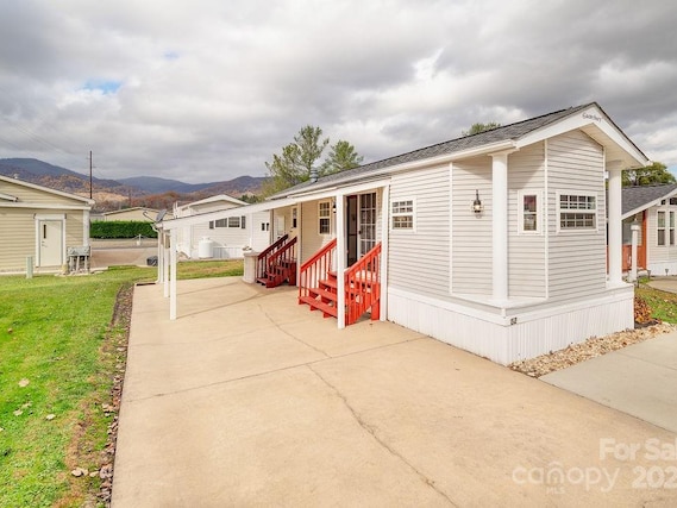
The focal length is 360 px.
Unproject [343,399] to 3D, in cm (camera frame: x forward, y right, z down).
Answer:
(407, 5, 163)

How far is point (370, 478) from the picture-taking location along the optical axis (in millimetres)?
2742

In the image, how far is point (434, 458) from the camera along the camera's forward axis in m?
2.99

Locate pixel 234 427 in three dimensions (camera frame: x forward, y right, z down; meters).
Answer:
(3.50, -0.99, 1.67)

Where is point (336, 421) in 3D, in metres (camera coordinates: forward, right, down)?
(3.58, -0.02, 1.66)

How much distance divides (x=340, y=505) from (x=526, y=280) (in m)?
4.62

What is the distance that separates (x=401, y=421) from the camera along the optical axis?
359 cm

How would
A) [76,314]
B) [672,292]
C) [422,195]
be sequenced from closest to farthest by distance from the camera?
[422,195] → [76,314] → [672,292]

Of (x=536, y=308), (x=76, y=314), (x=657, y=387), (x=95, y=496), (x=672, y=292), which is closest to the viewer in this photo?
(x=95, y=496)

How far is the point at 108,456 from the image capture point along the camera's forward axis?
3.10 meters

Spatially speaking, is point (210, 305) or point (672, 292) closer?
point (210, 305)

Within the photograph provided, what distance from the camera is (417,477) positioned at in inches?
108

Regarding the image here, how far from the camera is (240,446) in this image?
318 cm

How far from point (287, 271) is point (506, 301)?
790 cm

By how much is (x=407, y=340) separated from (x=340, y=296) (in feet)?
5.05

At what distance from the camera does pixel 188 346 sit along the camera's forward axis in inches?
237

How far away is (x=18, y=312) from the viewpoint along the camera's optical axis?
7.87m

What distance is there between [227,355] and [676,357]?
6762 mm

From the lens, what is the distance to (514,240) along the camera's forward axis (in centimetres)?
579

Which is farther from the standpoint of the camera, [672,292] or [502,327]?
[672,292]

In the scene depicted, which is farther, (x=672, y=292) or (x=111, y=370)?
(x=672, y=292)

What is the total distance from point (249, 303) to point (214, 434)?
597 centimetres

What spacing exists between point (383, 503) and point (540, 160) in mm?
5445
